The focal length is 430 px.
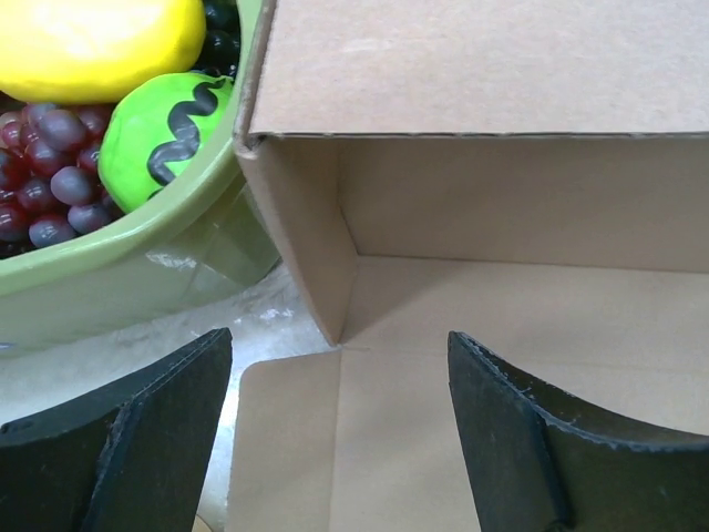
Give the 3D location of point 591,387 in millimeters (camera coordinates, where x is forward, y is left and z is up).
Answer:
(263, -141, -72)

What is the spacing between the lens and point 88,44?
21.7 centimetres

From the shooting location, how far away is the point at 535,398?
8.7 centimetres

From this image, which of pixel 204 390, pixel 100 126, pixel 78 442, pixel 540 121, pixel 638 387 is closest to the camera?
pixel 78 442

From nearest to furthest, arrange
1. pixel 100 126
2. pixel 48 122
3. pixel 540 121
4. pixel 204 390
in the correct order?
pixel 540 121
pixel 204 390
pixel 48 122
pixel 100 126

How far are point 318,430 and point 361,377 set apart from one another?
42 mm

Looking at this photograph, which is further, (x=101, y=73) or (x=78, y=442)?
(x=101, y=73)

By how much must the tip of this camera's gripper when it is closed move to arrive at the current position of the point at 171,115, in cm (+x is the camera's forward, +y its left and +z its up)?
(2.9, 7.0, 8.8)

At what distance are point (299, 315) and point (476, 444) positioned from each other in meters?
0.192

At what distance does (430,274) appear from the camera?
28.5cm

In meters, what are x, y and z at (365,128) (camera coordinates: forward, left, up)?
(0.099, -0.001, 0.032)

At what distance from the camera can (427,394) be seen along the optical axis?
271mm

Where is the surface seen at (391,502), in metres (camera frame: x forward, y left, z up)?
(0.257, -0.018, -0.139)

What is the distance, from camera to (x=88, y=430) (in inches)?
2.76

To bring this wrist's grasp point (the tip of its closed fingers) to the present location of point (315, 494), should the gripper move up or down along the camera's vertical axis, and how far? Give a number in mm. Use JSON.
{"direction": "down", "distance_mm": 112}

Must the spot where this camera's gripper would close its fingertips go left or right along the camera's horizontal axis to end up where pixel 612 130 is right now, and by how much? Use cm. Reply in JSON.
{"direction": "right", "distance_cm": 6.4}

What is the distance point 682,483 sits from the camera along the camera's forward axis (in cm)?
4.6

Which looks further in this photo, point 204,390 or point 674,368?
point 674,368

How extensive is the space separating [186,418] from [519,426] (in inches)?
3.14

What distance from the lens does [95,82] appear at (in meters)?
0.226

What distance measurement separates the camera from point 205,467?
0.124 metres

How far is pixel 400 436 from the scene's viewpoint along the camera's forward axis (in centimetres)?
26.6

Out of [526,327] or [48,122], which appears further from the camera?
[526,327]

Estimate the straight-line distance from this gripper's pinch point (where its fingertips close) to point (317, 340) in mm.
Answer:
140

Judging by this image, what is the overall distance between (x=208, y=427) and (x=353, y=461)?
16.1 cm

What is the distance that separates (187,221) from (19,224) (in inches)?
6.06

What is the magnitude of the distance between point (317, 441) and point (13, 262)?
194 millimetres
